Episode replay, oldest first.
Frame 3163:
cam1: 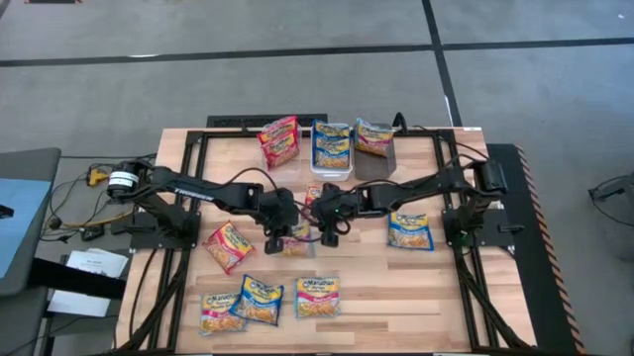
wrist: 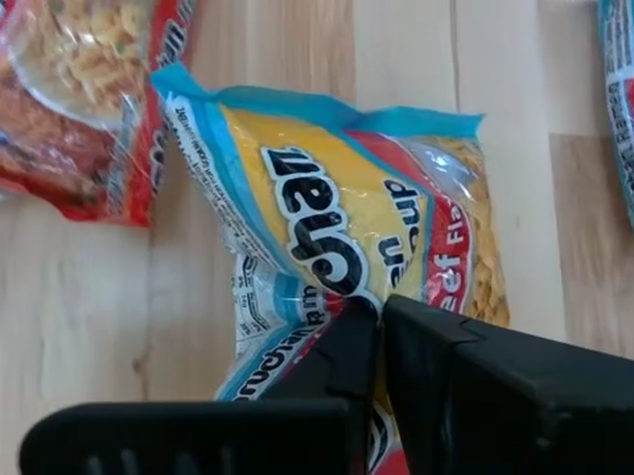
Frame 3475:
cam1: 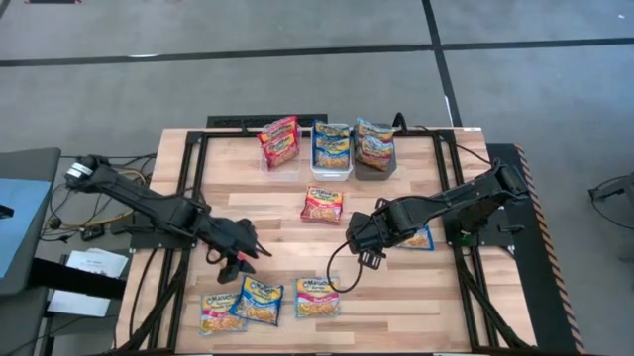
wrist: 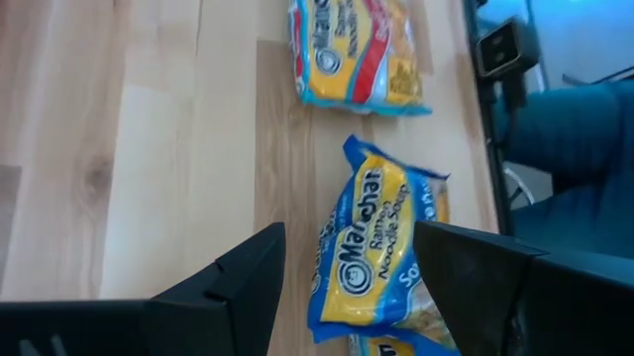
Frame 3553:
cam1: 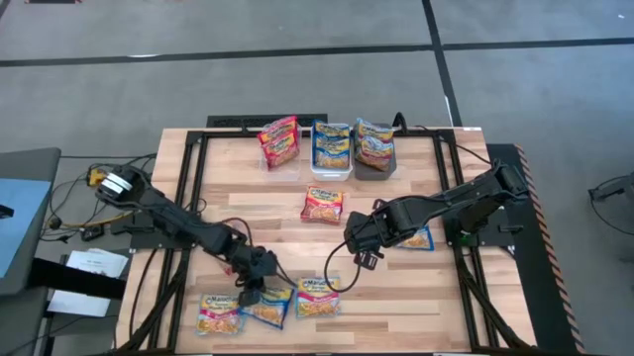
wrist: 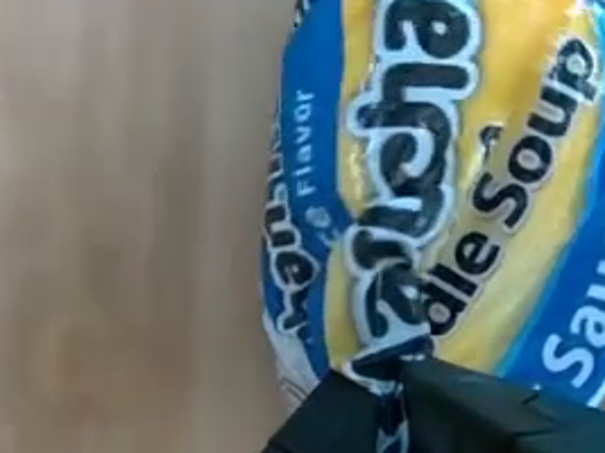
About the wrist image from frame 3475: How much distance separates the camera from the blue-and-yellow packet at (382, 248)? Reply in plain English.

The blue-and-yellow packet at (382, 248) sits 20.2 centimetres from the camera.

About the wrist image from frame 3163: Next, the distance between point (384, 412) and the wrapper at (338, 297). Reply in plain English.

In the real scene, point (384, 412) and the wrapper at (338, 297) are separated by 2.7 centimetres, point to point.

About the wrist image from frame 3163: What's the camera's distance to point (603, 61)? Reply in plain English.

The distance between the camera and point (603, 61) comes out to 19.4 centimetres.

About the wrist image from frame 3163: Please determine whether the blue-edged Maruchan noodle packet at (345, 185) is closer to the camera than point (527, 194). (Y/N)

Y

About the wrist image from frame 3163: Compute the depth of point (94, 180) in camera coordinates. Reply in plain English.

From the look of it, point (94, 180) is 12.6 centimetres from the camera.

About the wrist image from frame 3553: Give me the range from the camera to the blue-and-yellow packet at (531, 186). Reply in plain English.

Seen from the camera, the blue-and-yellow packet at (531, 186) lies at a depth of 11.0 centimetres.

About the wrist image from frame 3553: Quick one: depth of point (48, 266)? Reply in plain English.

Seen from the camera, point (48, 266) lies at a depth of 11.7 centimetres.

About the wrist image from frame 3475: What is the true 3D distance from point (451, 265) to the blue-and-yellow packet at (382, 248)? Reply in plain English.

The distance from point (451, 265) to the blue-and-yellow packet at (382, 248) is 12.3 centimetres.

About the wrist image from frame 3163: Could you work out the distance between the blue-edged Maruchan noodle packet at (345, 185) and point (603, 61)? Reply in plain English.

The estimated distance from point (603, 61) to the blue-edged Maruchan noodle packet at (345, 185) is 17.3 centimetres.

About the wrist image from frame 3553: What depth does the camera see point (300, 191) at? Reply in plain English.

The range from the camera to point (300, 191) is 10.8 centimetres.

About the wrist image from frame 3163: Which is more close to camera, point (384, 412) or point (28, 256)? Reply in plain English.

Between point (384, 412) and point (28, 256), the lens is nearest to point (384, 412).

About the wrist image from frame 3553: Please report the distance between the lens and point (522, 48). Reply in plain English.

The camera sees point (522, 48) at a depth of 11.2 centimetres.

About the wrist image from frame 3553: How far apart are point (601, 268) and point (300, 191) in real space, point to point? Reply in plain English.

As the crow flies, point (601, 268) to point (300, 191) is 4.8 centimetres.

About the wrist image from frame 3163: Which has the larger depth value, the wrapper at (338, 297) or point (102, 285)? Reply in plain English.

Ranking the wrapper at (338, 297) and point (102, 285) by depth, the farther comes out as point (102, 285).

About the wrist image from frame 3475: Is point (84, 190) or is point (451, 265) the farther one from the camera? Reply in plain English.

Comparing point (451, 265) and point (84, 190), the more distant object is point (84, 190).

